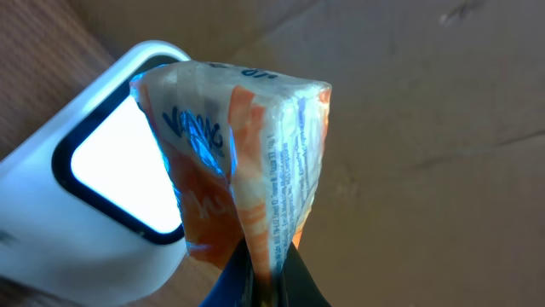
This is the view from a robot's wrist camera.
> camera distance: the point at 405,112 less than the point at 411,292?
Yep
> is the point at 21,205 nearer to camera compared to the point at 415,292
Yep
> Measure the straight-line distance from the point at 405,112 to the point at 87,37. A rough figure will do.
24 cm
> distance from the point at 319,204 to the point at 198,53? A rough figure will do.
17 cm
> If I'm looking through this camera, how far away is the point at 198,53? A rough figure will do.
21 cm
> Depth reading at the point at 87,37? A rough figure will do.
20 cm
